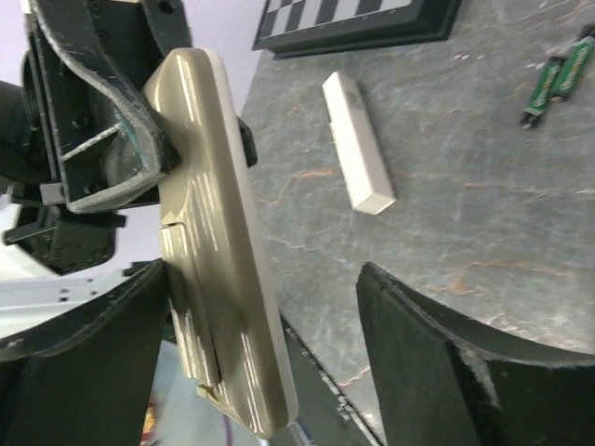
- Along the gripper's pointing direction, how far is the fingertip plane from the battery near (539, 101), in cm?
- About 13.1 centimetres, forward only.
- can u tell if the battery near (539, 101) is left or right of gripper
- Right, that's it.
